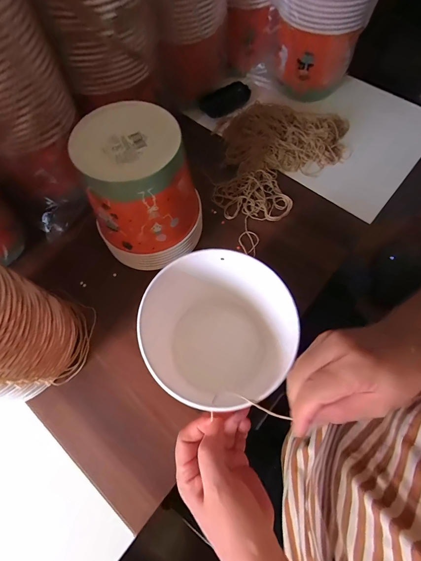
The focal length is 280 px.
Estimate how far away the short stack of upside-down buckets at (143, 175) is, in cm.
40.5
